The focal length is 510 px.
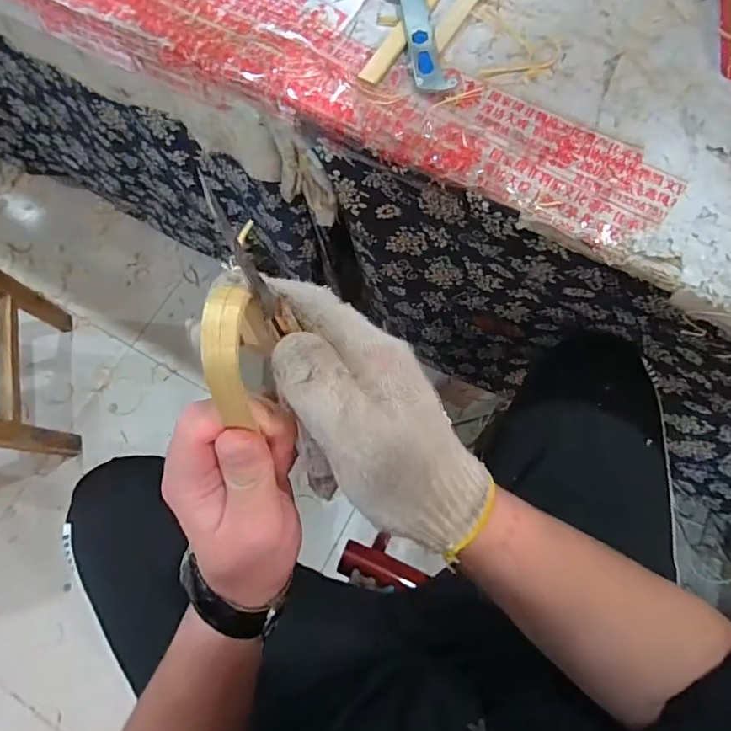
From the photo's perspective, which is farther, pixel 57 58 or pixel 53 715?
pixel 53 715

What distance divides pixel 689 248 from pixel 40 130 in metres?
1.07

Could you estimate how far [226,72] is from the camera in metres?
0.43

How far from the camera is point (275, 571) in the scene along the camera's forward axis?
270 mm

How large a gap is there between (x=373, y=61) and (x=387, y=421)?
0.36 metres

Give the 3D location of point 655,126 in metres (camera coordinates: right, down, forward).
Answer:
(0.248, -0.204, 0.402)

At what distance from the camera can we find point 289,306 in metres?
0.23

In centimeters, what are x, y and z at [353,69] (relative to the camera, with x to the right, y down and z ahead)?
(-1.1, -26.2, 41.9)

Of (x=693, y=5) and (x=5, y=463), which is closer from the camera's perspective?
(x=693, y=5)

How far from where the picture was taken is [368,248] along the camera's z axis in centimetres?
59.8

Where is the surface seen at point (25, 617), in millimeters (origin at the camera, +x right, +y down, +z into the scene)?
(-641, 467, 1051)

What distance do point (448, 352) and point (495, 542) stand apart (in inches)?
23.93

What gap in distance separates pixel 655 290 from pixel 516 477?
257 millimetres

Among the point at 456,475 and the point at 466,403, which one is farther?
the point at 466,403

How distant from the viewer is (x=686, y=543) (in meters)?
1.01

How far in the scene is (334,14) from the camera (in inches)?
17.20

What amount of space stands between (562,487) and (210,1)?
23.03 inches

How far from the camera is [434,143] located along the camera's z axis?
1.324 feet

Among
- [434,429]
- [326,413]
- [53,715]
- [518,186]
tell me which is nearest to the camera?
[326,413]

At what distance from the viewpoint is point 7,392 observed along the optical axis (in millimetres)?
936

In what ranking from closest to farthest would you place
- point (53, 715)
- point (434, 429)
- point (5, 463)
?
1. point (434, 429)
2. point (53, 715)
3. point (5, 463)

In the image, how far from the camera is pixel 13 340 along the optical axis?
0.95 m

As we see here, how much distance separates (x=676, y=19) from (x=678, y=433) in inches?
21.14
